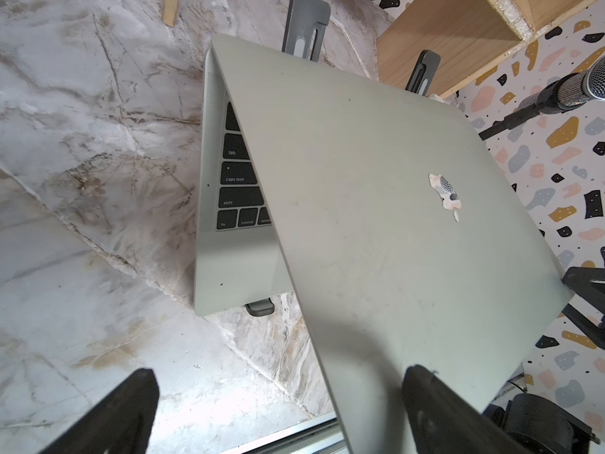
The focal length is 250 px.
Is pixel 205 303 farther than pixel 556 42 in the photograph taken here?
No

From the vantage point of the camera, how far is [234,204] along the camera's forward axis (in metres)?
0.20

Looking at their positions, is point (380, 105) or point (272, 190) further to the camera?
point (380, 105)

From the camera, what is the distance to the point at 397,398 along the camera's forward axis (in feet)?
0.31

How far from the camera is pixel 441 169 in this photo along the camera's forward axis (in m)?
0.22

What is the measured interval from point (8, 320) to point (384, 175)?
289 mm

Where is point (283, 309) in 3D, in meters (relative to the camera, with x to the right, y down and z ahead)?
(-0.025, 0.094, 0.305)

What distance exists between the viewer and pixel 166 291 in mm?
237

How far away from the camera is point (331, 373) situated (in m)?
0.09

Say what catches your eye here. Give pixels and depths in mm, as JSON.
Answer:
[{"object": "laptop", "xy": [215, 270], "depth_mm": 225}, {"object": "lid", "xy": [375, 235], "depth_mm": 132}, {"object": "stand", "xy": [307, 24], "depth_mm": 175}]

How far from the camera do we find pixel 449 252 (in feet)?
0.55

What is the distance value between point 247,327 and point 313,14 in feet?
0.87

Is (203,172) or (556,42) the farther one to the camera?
(556,42)

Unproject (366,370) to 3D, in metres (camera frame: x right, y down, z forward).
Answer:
(0.023, 0.049, 0.093)

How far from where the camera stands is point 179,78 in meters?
0.29

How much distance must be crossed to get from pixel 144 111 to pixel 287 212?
245mm

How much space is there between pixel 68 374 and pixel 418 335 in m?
0.26

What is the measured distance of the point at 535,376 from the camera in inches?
23.27
